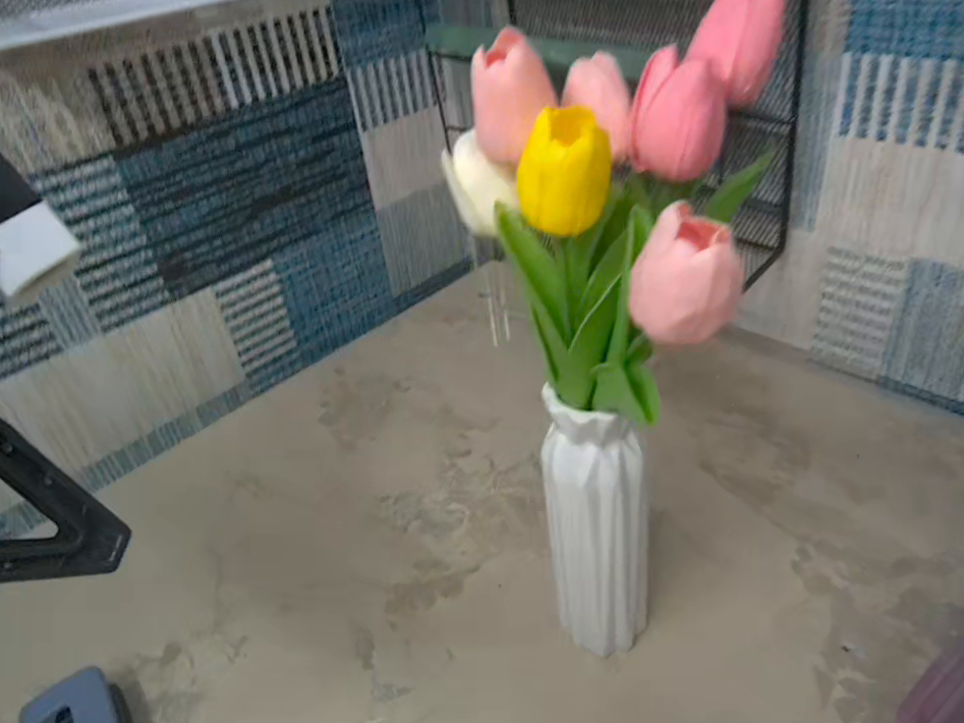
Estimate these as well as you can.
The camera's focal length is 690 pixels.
In image coordinates where y increases downward, which object has the smaller y value: the white vase or the yellow tulip located at x=567, y=157? -> the yellow tulip
Using clock directions with 12 straight ahead, is the bloom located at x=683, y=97 nearer 9 o'clock or 3 o'clock for someone behind the camera facing the same way? -> 3 o'clock
Subtracting the camera distance of the white vase from that of the pink tulip located at x=689, y=271, is the result positive or negative? -> negative
